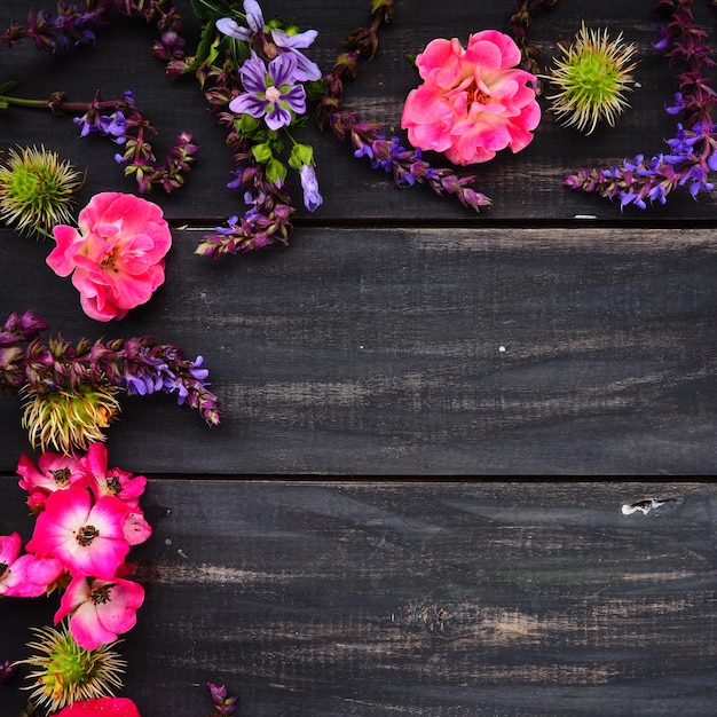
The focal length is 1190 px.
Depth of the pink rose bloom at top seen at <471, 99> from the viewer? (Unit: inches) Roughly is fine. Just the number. 19
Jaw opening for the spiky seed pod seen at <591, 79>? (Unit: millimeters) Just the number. 41
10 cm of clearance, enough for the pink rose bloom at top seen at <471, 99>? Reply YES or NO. YES
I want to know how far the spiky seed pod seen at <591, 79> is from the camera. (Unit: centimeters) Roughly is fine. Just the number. 48
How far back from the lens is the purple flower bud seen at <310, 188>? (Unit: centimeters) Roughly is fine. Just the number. 48
